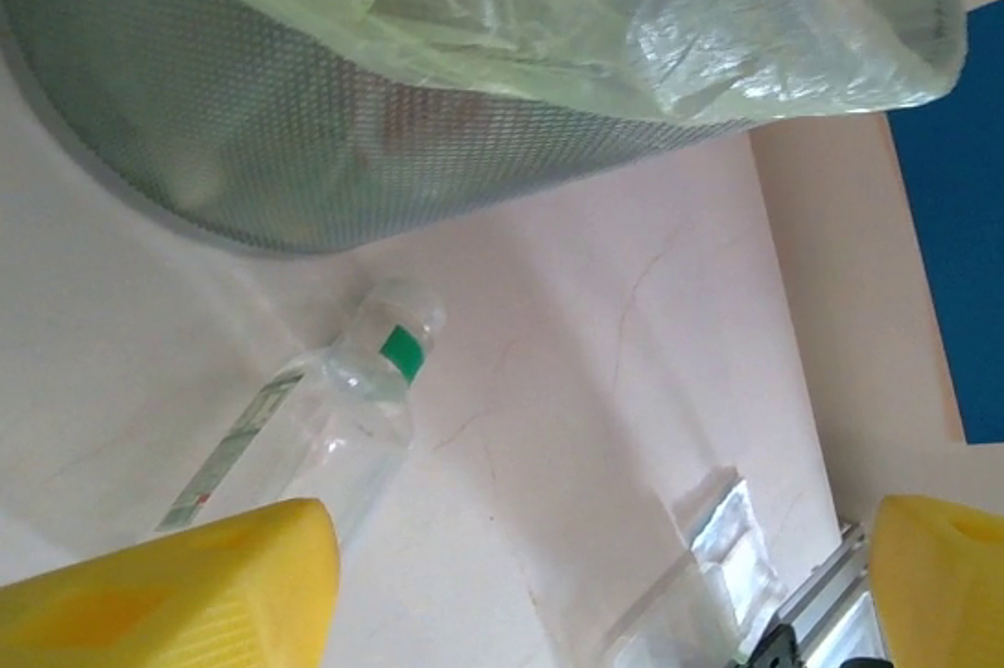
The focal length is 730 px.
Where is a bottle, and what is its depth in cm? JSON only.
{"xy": [325, 431], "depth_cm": 27.6}
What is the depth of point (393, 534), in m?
0.350
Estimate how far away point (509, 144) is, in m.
0.210
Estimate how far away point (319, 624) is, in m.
0.090
